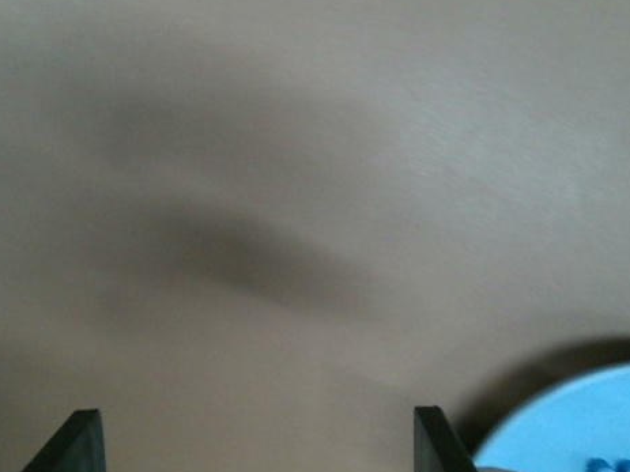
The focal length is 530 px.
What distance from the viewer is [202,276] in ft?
0.854

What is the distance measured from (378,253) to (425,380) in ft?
0.231

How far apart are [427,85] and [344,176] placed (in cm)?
5.6

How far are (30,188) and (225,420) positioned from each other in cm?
15.4

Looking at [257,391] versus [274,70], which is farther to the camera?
[257,391]

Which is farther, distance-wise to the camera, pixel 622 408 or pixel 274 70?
pixel 622 408

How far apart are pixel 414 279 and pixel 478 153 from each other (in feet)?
0.219

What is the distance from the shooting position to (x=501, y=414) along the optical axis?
0.273m

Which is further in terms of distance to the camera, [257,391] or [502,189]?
[257,391]

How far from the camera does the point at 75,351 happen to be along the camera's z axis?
0.270m

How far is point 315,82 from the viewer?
23.9 centimetres

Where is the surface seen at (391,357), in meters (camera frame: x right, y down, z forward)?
(0.038, 0.061, 0.268)

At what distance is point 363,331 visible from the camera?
0.870ft

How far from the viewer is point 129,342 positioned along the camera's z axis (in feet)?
0.880

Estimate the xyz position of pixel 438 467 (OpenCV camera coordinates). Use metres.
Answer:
(0.028, 0.053, 0.123)

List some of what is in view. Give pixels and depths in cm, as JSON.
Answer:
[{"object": "blue plate", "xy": [589, 418], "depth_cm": 26.5}]

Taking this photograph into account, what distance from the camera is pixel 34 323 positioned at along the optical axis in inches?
10.51

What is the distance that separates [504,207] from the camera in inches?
9.87
